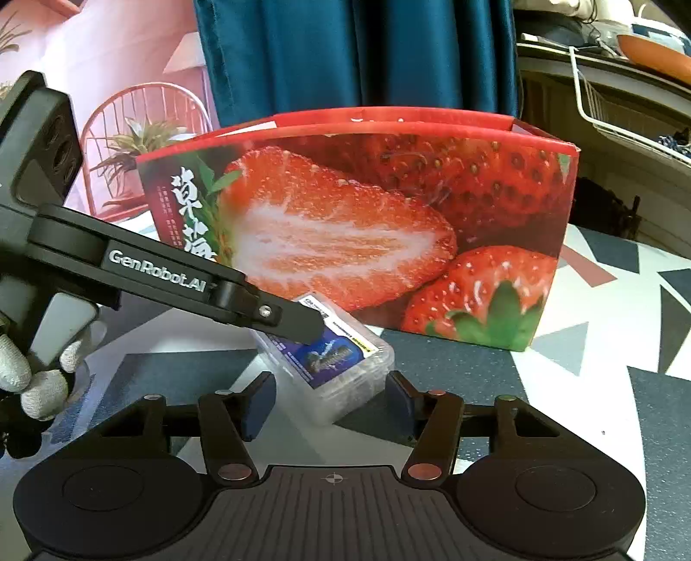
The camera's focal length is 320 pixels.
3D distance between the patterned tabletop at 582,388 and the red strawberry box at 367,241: 160 millimetres.
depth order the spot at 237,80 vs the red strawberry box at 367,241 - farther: The spot at 237,80.
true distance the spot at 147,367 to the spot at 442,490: 215 millimetres.
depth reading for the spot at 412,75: 337 millimetres.
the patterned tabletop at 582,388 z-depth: 145 millimetres.
